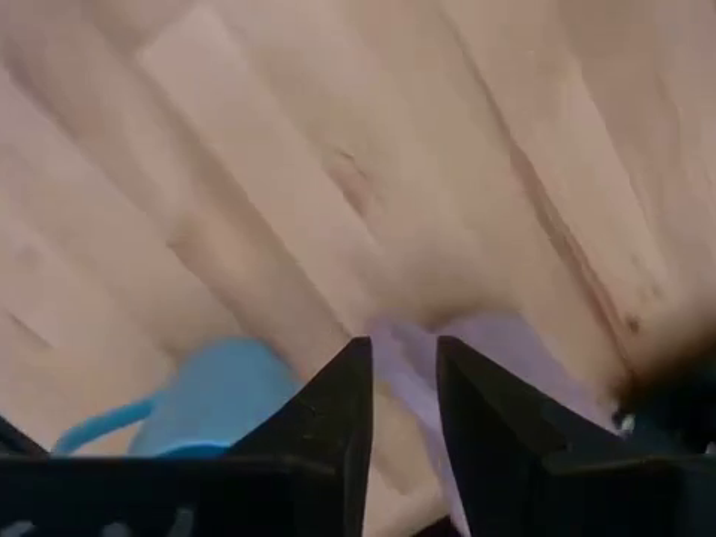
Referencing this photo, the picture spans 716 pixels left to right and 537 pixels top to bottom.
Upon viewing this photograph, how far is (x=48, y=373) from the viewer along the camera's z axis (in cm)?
28.0

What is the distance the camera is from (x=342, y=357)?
92 mm

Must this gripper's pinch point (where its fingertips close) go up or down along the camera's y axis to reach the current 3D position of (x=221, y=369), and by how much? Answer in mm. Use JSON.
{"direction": "down", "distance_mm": 33}

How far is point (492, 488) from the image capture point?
0.077 meters

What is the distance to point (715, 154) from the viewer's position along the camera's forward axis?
0.893 feet

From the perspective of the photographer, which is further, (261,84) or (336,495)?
(261,84)

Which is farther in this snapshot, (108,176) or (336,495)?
(108,176)

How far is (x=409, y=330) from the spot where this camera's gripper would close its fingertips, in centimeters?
18.4

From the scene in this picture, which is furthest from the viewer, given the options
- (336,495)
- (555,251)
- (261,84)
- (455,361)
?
(555,251)

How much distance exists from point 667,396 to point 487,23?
256 millimetres

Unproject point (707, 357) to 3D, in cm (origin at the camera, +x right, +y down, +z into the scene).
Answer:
(23.1, 5.9, 31.3)

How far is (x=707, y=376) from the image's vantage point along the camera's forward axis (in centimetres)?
30.3

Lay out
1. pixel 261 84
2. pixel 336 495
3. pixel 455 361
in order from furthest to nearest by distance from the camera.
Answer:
pixel 261 84 → pixel 455 361 → pixel 336 495

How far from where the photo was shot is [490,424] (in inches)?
3.02

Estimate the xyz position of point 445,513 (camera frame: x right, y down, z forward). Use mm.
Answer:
(64, 180, 353)

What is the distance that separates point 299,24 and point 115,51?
3.35 inches

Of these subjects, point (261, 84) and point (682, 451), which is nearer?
point (261, 84)

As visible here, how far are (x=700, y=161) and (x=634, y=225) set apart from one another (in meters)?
0.050

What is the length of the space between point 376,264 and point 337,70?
10.4 centimetres

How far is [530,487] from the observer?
0.209 ft

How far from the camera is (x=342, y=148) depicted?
249 mm

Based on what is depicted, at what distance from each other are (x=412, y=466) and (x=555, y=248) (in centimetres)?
17.5

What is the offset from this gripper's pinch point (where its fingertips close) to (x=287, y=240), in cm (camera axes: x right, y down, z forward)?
(-5.0, -3.4, 15.6)

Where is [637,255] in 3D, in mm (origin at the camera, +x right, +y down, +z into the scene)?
(170, -8, 290)

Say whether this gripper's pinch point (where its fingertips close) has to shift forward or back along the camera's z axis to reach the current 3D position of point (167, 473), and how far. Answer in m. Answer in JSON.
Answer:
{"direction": "back", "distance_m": 0.074}

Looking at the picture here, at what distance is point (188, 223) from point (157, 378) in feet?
0.326

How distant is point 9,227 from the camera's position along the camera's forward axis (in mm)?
247
